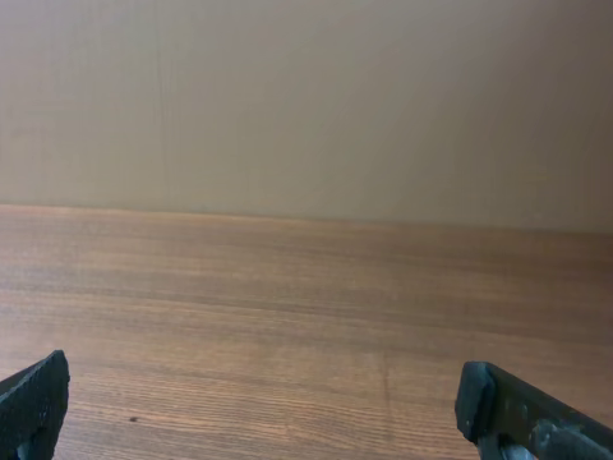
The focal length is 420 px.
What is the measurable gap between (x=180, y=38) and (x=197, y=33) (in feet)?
0.078

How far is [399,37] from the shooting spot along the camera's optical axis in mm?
529

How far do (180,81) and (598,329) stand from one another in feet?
1.844

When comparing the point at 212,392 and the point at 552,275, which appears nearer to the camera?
the point at 212,392

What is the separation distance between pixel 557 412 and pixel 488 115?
1.852ft

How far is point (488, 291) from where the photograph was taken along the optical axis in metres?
0.480

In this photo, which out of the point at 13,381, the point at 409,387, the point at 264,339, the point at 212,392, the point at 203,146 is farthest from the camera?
the point at 203,146

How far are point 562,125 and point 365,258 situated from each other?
31.6 centimetres

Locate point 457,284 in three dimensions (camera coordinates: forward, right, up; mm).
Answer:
(490, 172, -62)

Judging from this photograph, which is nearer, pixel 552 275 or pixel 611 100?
pixel 552 275

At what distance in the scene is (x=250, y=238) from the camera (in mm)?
567

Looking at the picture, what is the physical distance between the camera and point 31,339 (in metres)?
0.360

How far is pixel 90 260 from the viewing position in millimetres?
492

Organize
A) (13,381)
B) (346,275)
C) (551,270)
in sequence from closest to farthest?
(13,381), (346,275), (551,270)

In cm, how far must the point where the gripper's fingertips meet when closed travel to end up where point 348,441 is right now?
23.3

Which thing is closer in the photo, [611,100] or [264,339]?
[264,339]

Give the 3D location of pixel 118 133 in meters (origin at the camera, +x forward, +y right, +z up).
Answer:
(0.588, -0.278, 0.143)

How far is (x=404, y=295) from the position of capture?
46.2cm

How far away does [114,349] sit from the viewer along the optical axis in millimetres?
358

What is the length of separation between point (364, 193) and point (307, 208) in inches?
3.47

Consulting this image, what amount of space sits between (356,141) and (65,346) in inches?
17.13

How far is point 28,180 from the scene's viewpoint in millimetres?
622

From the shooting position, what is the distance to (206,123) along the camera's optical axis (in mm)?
579

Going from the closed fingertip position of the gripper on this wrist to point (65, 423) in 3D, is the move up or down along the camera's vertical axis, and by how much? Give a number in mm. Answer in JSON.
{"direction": "down", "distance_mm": 107}

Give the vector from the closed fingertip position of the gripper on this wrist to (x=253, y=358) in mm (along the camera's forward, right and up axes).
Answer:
(267, -38, -78)

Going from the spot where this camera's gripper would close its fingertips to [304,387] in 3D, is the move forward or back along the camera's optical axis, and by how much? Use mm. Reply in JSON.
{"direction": "forward", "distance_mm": 241}

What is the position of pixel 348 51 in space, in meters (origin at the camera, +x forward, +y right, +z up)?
(0.537, 0.052, 0.229)
